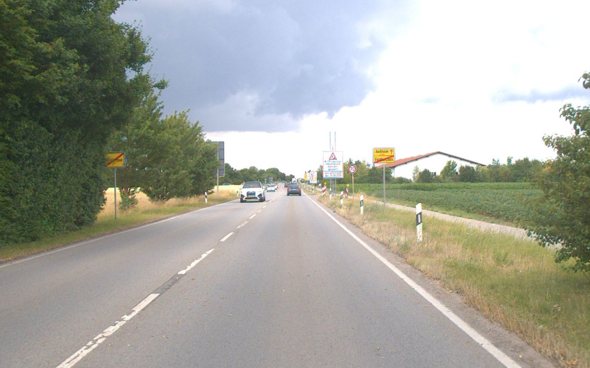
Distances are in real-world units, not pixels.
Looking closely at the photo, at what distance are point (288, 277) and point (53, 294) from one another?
363 cm

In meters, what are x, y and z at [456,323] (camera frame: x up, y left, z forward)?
(-1.49, -1.81, 7.03)

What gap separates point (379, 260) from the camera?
505 inches

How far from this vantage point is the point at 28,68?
14.2 m

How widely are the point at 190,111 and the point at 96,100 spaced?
2519 cm

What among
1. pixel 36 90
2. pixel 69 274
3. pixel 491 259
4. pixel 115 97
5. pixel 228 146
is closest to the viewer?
pixel 69 274

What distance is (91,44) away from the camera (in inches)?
658

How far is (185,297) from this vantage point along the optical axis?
8.48 metres

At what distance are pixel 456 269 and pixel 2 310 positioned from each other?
6.79 m

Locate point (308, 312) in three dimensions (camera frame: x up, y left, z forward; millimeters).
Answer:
(-1464, -163, 7537)

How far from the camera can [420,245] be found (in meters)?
14.0

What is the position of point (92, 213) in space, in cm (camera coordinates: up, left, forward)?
(-107, 769, 2410)

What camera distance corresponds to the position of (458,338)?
6401 millimetres

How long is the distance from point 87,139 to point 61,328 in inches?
644

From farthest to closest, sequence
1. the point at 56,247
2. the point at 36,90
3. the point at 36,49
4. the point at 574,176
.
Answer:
the point at 56,247 → the point at 36,90 → the point at 36,49 → the point at 574,176

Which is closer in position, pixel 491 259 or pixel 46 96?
pixel 491 259

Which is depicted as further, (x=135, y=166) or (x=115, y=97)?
(x=135, y=166)

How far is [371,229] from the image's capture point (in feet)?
65.3

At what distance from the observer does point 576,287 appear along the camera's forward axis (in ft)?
29.7

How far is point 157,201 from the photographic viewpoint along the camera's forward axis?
1744 inches

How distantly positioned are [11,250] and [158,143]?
18.9 metres

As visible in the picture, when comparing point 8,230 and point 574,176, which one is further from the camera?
point 8,230

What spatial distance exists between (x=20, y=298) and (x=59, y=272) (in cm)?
280
